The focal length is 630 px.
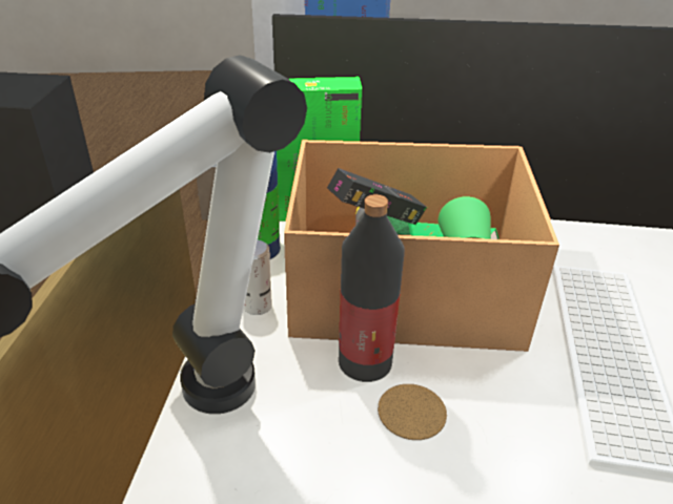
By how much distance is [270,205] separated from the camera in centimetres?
116.6

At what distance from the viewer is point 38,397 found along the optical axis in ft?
3.000

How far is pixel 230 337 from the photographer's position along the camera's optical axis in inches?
34.23

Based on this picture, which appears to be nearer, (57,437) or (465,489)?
(465,489)

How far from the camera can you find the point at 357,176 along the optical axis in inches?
39.30

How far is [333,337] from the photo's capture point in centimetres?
106.1

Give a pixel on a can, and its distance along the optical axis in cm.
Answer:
[260, 282], 106.1 cm

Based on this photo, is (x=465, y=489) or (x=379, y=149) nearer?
(x=465, y=489)

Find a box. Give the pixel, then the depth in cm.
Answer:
(363, 188), 97.4 cm

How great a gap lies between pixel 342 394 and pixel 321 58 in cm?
89.5

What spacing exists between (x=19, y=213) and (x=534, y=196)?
2.216 m

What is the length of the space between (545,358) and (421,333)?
0.669ft

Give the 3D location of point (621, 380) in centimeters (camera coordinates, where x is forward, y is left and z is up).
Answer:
(98.9, -43.6, -19.7)

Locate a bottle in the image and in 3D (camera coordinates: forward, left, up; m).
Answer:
(369,294), at (0.882, -0.046, -0.060)

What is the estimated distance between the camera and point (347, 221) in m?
1.271

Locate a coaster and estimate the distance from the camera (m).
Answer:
(412, 412), 0.944 m

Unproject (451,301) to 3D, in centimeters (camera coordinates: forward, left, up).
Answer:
(99.9, -18.0, -7.9)

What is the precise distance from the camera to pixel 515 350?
41.55 inches

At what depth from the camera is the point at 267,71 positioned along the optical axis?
0.717 metres

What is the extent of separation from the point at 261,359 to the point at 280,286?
0.188 m

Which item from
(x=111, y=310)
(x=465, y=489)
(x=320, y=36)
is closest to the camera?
(x=465, y=489)
